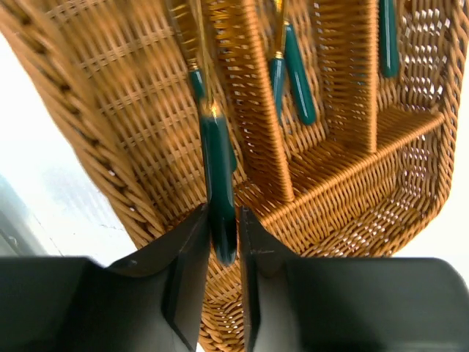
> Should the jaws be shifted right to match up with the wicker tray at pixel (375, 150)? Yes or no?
Yes
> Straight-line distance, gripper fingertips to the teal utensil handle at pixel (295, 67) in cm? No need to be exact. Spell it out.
Thirteen centimetres
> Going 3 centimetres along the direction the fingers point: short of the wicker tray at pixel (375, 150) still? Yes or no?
Yes
